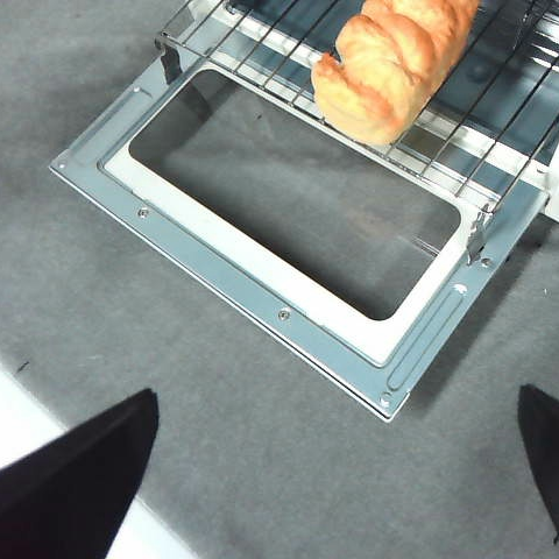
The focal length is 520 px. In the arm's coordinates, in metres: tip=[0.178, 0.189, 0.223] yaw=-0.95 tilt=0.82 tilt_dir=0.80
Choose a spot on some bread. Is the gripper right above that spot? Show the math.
Bread: pixel (393, 58)
Where the gripper would land: (401, 475)
Error right in the picture ≈ 0.012 m
Error up in the picture ≈ 0.184 m
Picture right, in the arm's axes = (cos(yaw), sin(yaw)) = (cos(-0.95), sin(-0.95)) = (0.582, -0.813)
Picture up, in the arm's axes = (-sin(yaw), cos(yaw)) = (0.813, 0.582)
Move = error right × picture right + error up × picture up = 0.012 × (0.582, -0.813) + 0.184 × (0.813, 0.582) = (0.157, 0.097) m
New position = tip + move = (0.178, 0.189) + (0.157, 0.097) = (0.335, 0.286) m
Length of the move = √(0.157² + 0.097²) = 0.185 m
Lined up (within 0.02 m)? 0.185 ≥ 0.02, so no
